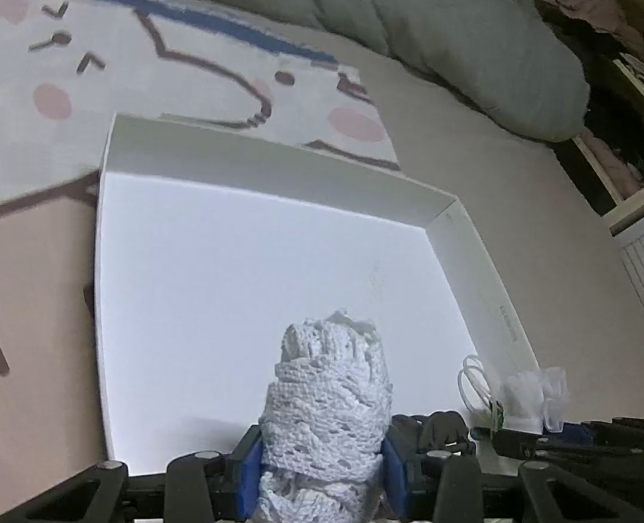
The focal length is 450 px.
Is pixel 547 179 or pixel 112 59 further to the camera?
pixel 547 179

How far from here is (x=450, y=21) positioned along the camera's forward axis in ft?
2.51

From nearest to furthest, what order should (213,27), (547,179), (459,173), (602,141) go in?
(213,27) < (459,173) < (547,179) < (602,141)

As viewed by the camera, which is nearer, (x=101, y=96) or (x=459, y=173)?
(x=101, y=96)

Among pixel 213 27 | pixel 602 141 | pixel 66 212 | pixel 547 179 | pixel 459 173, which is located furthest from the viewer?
pixel 602 141

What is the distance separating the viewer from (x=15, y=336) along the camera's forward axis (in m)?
0.18

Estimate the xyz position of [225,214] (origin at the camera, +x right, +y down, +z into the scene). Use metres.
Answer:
(-0.068, -0.034, 0.311)

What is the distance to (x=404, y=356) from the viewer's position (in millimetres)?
325

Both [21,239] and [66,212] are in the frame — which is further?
[66,212]

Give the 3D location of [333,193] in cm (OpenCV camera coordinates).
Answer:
(0.9, -5.7, 37.0)

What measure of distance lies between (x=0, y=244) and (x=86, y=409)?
10.9 cm

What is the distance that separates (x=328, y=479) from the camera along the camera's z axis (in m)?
0.11

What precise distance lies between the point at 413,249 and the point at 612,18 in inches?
52.14

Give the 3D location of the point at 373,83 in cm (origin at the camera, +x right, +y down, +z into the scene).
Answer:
(7.9, -28.0, 65.7)

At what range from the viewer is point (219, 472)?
10.0 cm

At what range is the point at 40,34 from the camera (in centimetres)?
29.0

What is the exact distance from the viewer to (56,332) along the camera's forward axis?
19.7 centimetres

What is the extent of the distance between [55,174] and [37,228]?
0.05 metres

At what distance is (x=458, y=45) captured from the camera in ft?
2.57

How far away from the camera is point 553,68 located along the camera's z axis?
96.9 centimetres

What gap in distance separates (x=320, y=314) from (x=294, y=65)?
333 mm

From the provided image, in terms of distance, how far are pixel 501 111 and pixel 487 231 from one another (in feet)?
1.63

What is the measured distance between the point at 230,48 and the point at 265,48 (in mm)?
63
